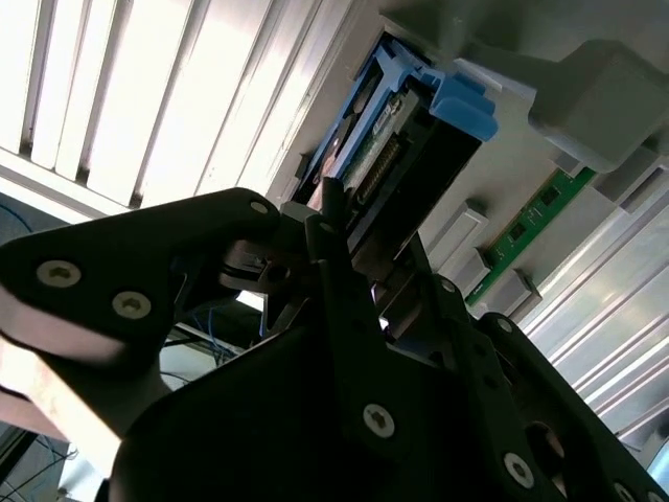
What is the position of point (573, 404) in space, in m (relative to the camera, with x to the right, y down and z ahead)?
(0.057, 0.037, 0.097)

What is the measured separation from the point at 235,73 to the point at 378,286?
0.188 metres

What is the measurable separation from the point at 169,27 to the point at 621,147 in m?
0.243

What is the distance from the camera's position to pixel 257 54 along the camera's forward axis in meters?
0.250

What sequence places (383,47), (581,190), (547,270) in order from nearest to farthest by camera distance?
(383,47) → (581,190) → (547,270)

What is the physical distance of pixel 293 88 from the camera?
259 millimetres

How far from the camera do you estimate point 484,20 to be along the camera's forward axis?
22.9 centimetres

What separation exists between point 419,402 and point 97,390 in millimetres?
55

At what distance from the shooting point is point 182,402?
2.45 inches

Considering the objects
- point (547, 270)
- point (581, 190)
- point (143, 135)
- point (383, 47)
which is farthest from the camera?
point (547, 270)

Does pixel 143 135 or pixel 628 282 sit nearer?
pixel 143 135

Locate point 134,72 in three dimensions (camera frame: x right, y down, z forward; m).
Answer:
(-0.126, -0.111, 0.259)

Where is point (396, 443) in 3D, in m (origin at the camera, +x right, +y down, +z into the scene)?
(0.010, 0.031, 0.065)

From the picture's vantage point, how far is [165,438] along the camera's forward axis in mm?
57

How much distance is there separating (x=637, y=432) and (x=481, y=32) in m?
0.395

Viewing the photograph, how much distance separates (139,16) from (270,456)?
0.883 feet

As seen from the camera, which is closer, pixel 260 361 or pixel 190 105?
pixel 260 361

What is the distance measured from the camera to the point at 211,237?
0.310 ft

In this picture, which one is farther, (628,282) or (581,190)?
(628,282)

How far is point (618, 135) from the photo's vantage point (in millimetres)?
122

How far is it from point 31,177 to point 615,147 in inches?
13.91

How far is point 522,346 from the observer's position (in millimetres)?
112

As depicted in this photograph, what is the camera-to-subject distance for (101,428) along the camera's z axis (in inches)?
2.42
